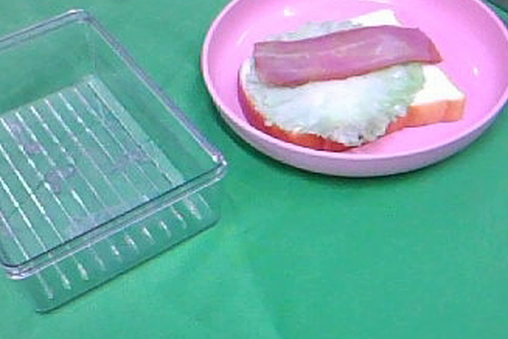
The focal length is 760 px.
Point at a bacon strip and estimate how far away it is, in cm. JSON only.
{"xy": [344, 53], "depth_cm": 51.7}
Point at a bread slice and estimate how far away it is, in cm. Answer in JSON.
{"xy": [440, 100], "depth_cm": 49.7}
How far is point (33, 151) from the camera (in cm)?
51.1
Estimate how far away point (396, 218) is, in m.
0.463
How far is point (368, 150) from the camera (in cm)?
49.0
